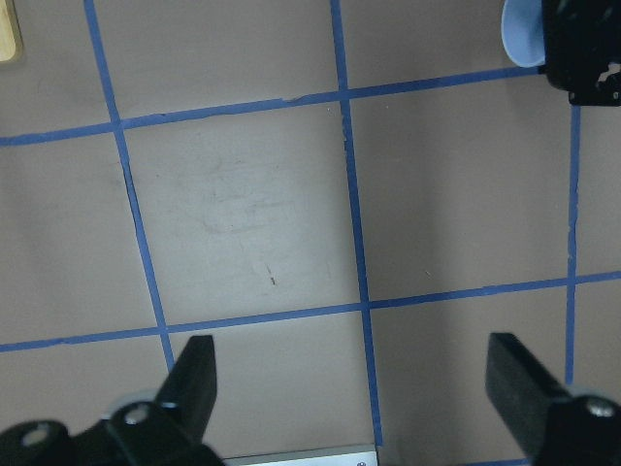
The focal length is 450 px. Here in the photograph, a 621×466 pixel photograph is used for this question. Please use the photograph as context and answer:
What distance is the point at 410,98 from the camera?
46.9cm

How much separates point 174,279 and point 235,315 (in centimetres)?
8.1

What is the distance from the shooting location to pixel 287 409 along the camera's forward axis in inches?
22.27

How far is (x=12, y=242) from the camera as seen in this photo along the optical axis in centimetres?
50.5

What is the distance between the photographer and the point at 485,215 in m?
0.502

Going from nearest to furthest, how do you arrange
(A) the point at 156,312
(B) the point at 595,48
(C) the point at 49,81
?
(B) the point at 595,48 < (C) the point at 49,81 < (A) the point at 156,312

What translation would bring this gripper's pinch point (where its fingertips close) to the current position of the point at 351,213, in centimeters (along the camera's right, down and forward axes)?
(2.5, -5.9, 34.2)

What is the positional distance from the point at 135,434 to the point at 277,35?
1.415 ft

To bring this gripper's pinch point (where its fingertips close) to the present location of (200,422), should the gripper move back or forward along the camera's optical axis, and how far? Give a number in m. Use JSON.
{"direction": "back", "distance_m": 0.035}

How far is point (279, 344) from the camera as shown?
54.2 cm

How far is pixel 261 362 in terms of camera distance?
1.799ft

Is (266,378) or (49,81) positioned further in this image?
(266,378)

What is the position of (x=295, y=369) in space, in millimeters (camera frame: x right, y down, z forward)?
(-28, 168, 551)

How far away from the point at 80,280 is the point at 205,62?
28.2 cm

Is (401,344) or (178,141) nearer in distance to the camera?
(178,141)

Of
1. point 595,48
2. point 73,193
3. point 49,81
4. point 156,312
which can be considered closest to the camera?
point 595,48

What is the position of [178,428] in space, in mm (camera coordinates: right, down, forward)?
(-30, 42, 96)

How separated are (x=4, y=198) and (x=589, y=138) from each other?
2.079ft

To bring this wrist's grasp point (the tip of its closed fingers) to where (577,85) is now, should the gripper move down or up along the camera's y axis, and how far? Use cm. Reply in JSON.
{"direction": "up", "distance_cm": 14.0}

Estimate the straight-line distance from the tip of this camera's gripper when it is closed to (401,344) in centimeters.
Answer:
40.6

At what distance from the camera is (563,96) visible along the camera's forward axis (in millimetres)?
469

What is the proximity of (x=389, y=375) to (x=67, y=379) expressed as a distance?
0.393 meters

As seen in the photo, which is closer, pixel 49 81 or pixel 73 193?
pixel 49 81

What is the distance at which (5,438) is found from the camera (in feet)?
0.301

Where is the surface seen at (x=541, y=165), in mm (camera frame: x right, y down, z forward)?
(241, -71, 489)

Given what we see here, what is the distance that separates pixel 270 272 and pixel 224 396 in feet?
0.570

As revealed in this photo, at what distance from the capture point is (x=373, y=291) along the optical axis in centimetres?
52.5
